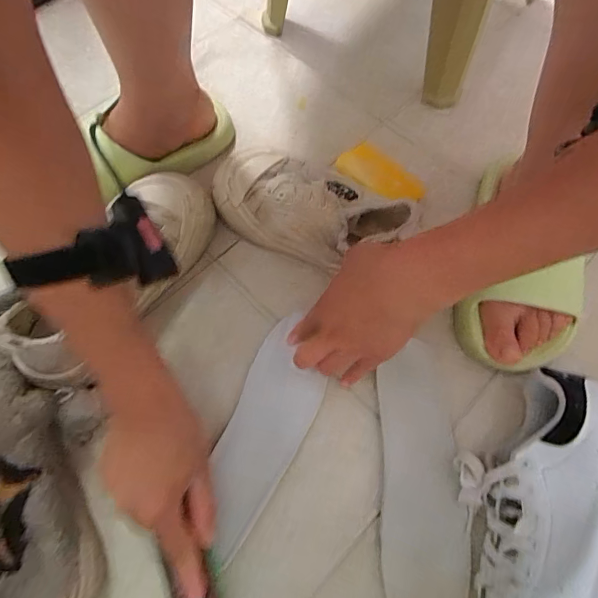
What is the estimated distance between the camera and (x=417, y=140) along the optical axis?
52.2cm

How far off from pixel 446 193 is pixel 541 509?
341 millimetres

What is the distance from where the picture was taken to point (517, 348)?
0.379 m

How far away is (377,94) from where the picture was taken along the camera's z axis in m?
0.560

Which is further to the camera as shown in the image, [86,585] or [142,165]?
[142,165]

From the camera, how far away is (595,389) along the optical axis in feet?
1.080

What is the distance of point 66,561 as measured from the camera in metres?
0.312

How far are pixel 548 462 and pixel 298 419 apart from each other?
20.8 cm

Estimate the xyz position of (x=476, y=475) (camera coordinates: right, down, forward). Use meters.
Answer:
(0.152, 0.152, 0.345)

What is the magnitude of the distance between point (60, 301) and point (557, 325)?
1.365ft

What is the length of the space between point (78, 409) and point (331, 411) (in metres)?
0.235

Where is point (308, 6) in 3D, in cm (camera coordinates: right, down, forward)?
(1.5, -44.9, 61.8)

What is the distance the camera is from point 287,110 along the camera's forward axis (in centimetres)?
55.0

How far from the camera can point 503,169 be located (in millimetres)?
456

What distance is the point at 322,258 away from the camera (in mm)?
405

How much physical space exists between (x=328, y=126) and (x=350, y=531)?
46.5 cm

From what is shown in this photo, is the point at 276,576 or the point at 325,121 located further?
the point at 325,121

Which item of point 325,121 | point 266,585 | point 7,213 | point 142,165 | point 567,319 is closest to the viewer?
point 7,213

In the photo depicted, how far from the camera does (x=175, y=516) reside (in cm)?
30.2

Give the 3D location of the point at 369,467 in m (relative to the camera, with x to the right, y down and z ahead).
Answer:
(0.065, 0.155, 0.370)

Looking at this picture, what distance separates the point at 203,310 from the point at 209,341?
36mm

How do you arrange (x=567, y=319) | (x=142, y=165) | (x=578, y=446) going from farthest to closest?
(x=142, y=165)
(x=567, y=319)
(x=578, y=446)

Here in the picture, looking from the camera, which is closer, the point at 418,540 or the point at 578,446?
the point at 578,446
